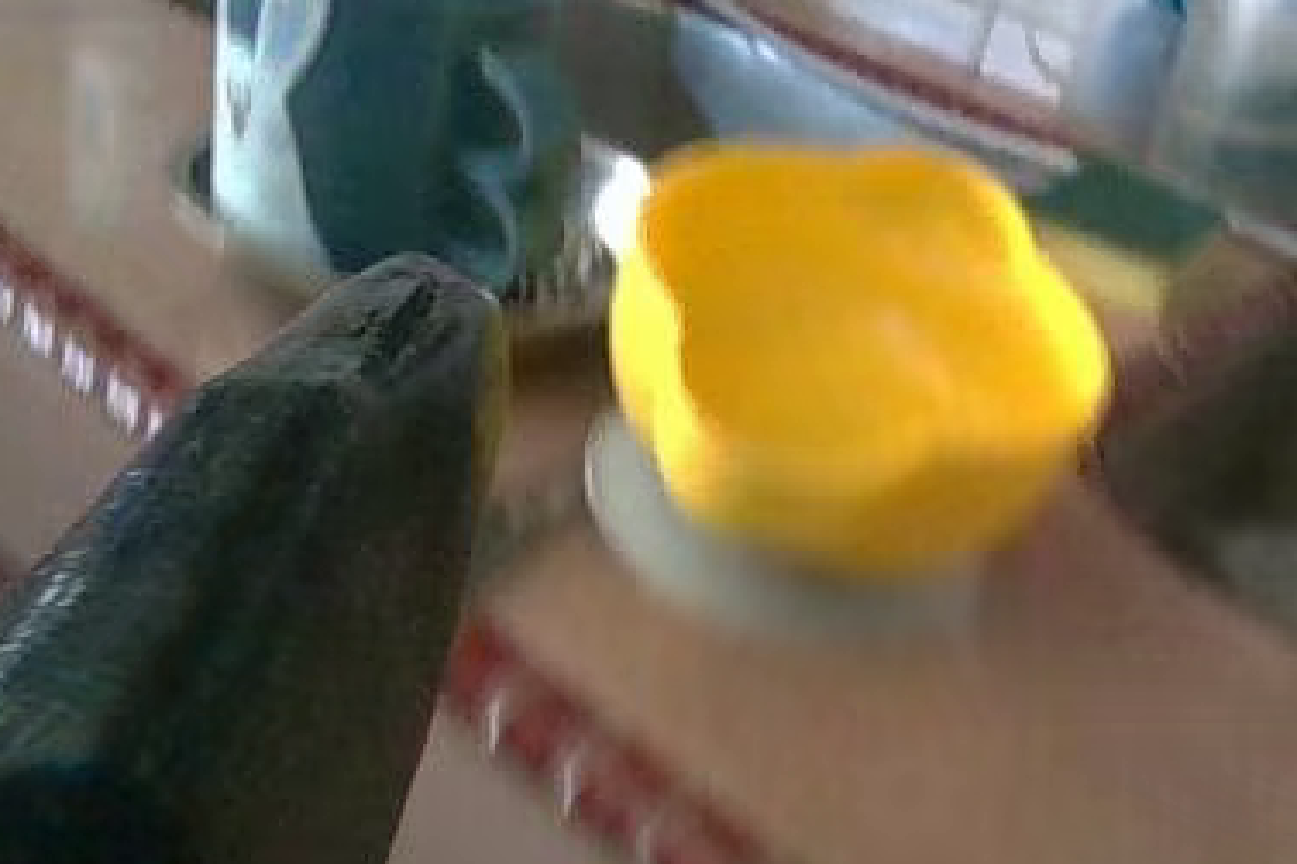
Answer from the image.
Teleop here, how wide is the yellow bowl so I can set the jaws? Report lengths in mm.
~101 millimeters.
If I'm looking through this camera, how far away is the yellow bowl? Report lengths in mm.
~315 millimeters.
